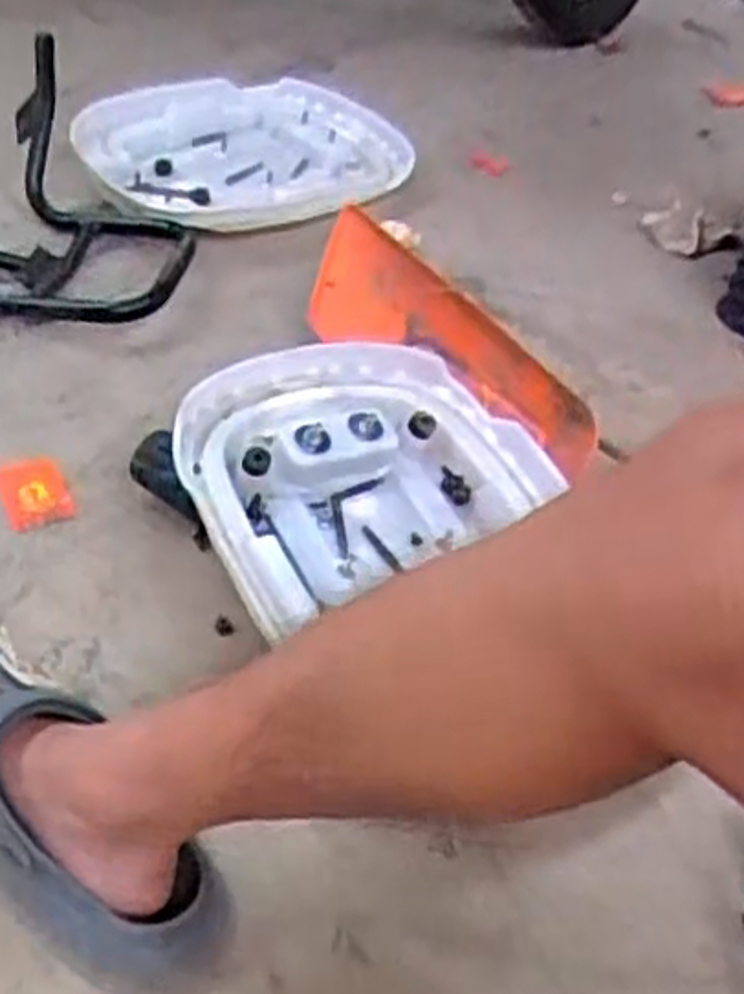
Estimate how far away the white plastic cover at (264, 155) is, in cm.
126.1
